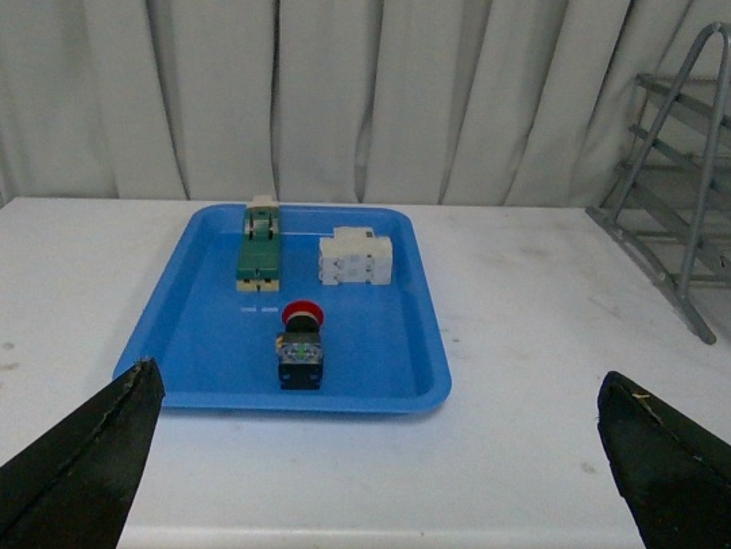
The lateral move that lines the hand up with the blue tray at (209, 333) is 0.12 m left.
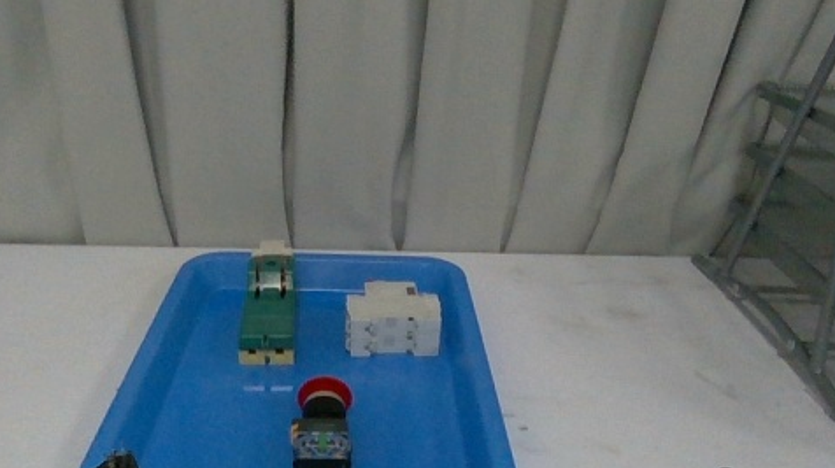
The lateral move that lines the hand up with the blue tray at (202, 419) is 0.12 m left.
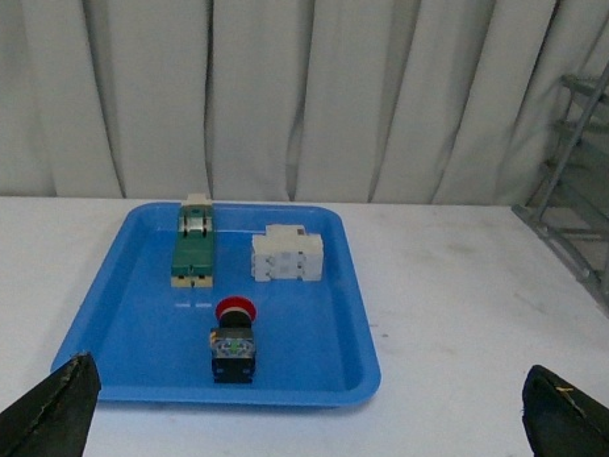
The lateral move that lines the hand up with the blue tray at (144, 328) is 0.12 m left.
